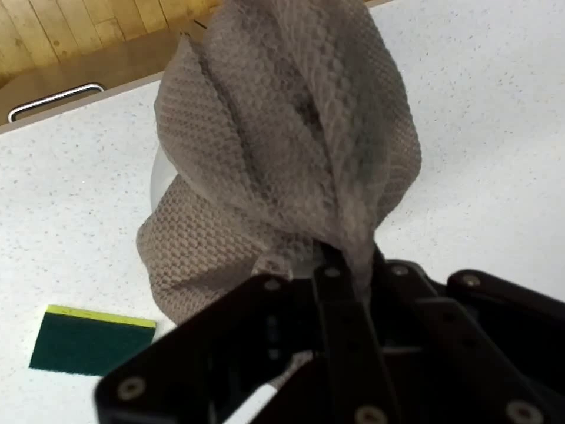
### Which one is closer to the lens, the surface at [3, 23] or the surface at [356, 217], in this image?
The surface at [356, 217].

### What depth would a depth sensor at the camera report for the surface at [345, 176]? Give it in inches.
Approximately 5.6 inches.

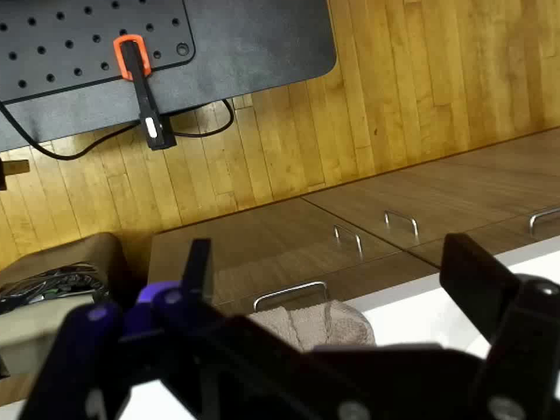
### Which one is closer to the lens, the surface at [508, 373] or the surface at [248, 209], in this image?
The surface at [508, 373].

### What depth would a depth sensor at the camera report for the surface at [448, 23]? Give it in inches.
Approximately 52.1 inches.

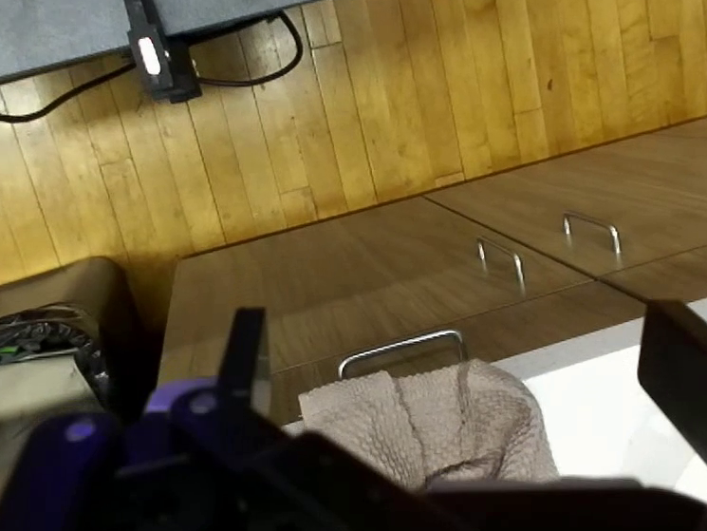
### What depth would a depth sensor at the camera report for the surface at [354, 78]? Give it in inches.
Approximately 46.6 inches.

